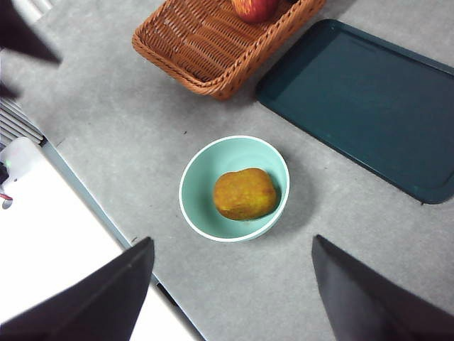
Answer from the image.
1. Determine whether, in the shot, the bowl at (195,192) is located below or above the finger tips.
Above
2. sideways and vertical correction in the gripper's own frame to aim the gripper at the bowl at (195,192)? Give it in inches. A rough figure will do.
2 inches left; 3 inches down
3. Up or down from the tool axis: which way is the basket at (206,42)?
Up
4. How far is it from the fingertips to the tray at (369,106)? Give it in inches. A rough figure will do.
13 inches
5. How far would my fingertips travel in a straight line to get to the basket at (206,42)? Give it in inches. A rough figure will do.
17 inches
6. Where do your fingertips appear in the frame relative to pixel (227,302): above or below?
Above
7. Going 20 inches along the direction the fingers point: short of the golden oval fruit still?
No
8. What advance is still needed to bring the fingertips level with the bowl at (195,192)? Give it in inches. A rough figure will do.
9 inches
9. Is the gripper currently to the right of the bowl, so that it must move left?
Yes
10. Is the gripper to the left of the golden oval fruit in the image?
Yes
